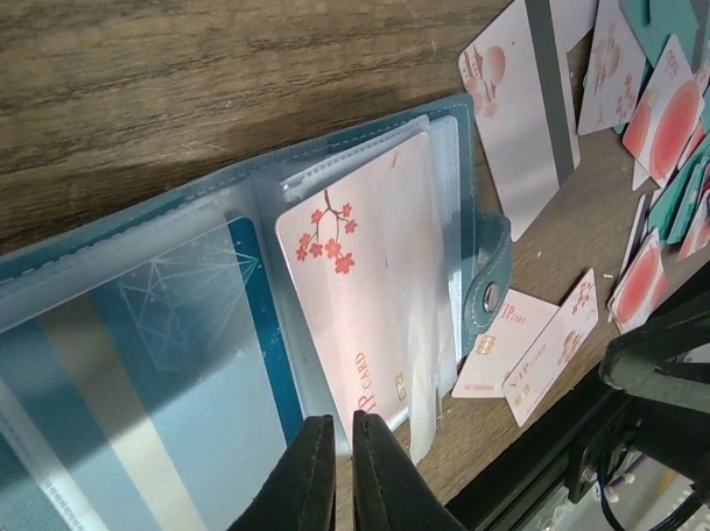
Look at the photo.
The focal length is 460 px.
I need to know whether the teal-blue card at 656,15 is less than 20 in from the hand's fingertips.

Yes

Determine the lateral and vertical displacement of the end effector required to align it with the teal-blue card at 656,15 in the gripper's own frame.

5.5 in right / 3.6 in up

